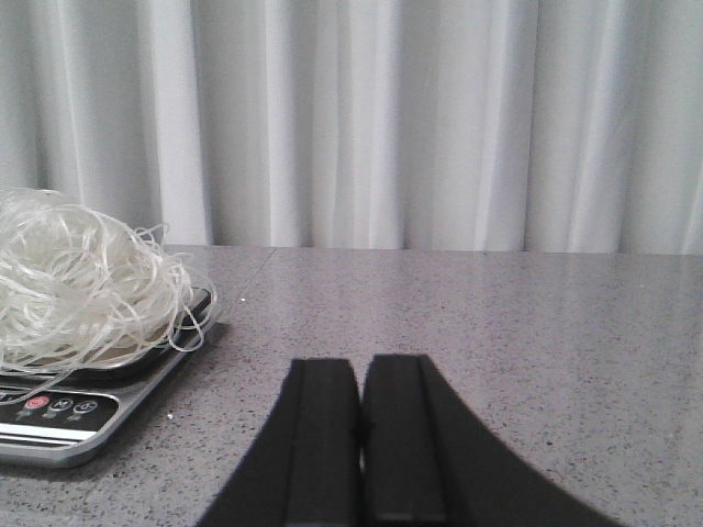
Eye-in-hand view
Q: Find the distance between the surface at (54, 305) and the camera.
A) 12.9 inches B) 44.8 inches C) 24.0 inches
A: A
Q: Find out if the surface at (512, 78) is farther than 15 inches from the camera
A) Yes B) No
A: A
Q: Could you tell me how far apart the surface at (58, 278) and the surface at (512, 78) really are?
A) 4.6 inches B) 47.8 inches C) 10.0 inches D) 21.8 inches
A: D
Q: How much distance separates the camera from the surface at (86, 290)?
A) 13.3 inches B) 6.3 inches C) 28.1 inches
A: A
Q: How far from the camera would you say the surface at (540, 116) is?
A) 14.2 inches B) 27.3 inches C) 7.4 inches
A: B
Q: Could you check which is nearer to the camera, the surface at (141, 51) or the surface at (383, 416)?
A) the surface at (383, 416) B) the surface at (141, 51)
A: A
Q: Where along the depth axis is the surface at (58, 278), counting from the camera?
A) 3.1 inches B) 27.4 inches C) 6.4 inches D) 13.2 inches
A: D
